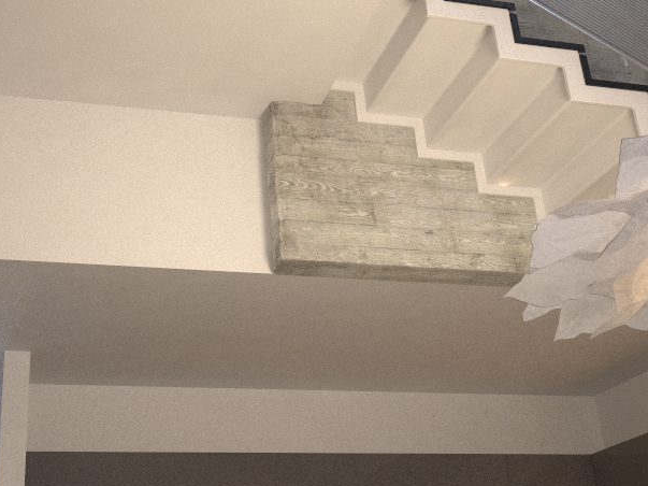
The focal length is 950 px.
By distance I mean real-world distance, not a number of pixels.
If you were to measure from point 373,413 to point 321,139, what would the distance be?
2.41m

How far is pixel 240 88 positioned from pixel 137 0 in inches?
30.5

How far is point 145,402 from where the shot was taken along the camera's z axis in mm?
5826

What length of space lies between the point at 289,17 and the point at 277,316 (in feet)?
5.24

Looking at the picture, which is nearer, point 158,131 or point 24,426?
point 158,131

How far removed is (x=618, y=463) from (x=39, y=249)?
3.85 meters

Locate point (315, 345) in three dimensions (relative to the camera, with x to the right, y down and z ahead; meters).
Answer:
(-0.05, 0.58, 5.36)

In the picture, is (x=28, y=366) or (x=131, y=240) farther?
(x=28, y=366)

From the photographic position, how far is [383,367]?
585cm

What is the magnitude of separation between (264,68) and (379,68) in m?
0.57

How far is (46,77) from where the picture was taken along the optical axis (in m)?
4.20

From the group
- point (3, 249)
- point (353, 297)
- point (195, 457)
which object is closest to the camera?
point (3, 249)

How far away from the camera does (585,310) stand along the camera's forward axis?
219 centimetres

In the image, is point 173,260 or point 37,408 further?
point 37,408

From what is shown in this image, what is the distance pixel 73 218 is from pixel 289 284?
1.05 meters

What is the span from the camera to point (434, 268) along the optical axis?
4431 mm

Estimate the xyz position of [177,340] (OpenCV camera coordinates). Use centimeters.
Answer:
(-79, 53, 511)

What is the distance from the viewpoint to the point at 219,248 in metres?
4.32

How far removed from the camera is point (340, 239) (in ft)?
14.2

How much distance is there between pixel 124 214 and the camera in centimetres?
424

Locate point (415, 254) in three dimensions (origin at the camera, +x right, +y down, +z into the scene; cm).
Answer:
(42, 5, 442)

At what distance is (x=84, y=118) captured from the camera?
4.38 meters

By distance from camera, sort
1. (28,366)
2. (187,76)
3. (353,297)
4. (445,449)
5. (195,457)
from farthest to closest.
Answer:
(445,449), (195,457), (28,366), (353,297), (187,76)
